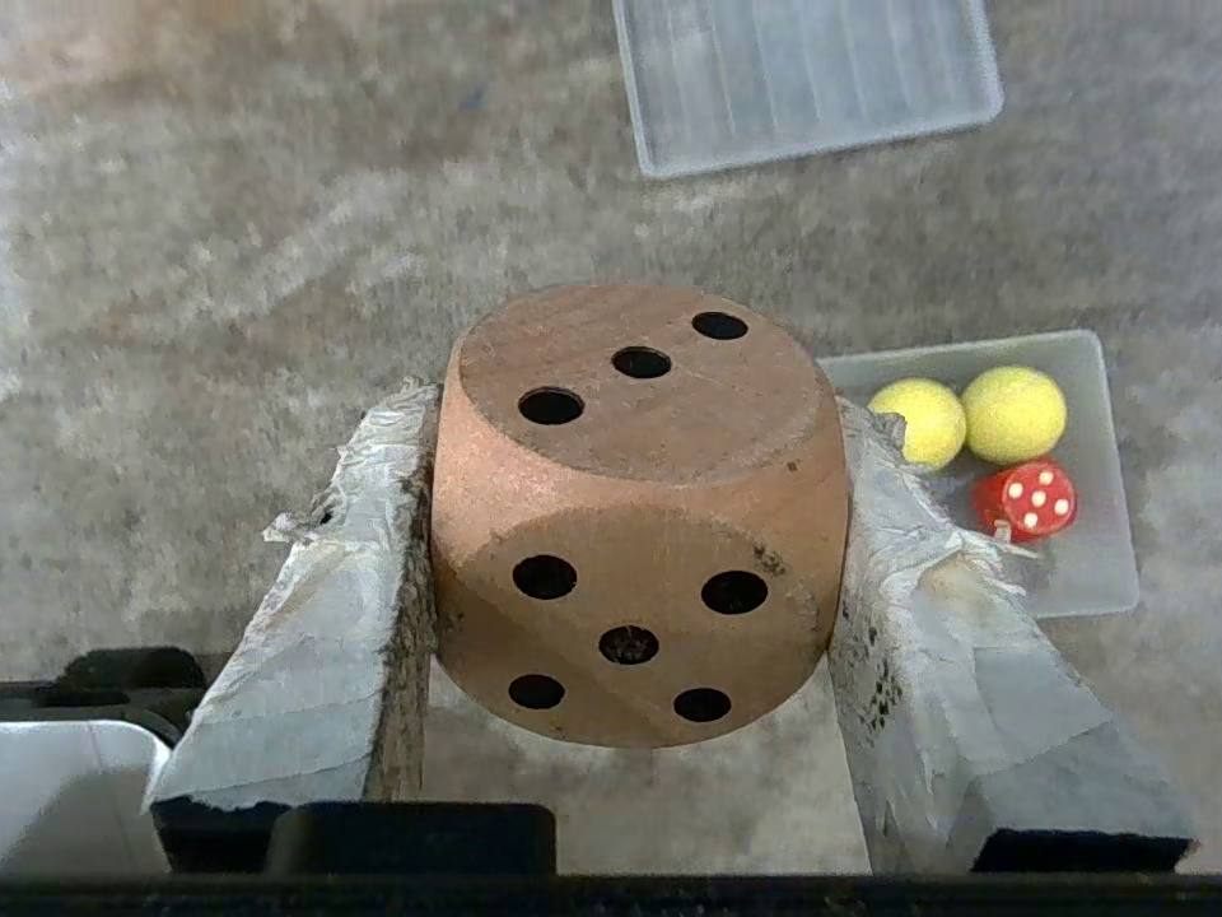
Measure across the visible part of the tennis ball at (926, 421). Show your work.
True size ≈ 6.1 cm
Opposite edges: (896, 381), (952, 456)
Size in pixels = √((952 − 896)² + (456 − 381)²) = 94 px
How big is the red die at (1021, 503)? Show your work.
True size ≈ 6.3 cm
Opposite edges: (979, 519), (1073, 485)
Size in pixels = √((1073 − 979)² + (519 − 485)²) = 100 px
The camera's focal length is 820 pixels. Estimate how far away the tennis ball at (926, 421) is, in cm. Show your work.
Depth = focal length × true size ÷ size in pixels = 820 × 6.1 ÷ 94 = 53.2 cm
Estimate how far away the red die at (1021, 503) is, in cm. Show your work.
Depth = focal length × true size ÷ size in pixels = 820 × 6.3 ÷ 100 = 51.7 cm
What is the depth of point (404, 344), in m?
0.637
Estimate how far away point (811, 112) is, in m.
0.622
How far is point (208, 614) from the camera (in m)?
0.634
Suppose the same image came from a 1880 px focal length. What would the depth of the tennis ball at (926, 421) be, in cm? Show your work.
Depth = focal length × true size ÷ size in pixels = 1880 × 6.1 ÷ 94 = 122.0 cm
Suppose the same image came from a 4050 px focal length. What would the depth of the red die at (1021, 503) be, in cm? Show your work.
Depth = focal length × true size ÷ size in pixels = 4050 × 6.3 ÷ 100 = 255.2 cm
